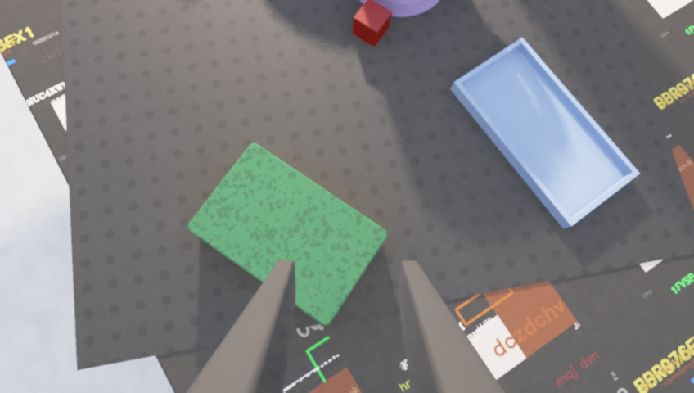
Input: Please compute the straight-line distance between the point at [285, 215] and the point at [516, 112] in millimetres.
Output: 199
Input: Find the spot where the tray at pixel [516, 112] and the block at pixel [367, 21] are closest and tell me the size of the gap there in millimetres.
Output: 70
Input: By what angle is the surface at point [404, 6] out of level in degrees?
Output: 90
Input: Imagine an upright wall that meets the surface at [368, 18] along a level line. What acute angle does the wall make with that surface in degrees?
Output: 90
